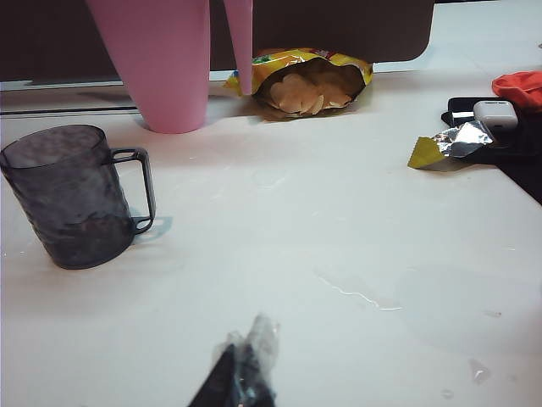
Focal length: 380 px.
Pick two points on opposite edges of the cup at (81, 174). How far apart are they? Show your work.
True size ≈ 11.7 cm
Endpoints: (55, 127), (123, 250)
Size in the image = √((123 - 55)² + (250 - 127)²) = 141 px
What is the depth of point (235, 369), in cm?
8.4
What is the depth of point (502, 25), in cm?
96.5
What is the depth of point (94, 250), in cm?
31.6
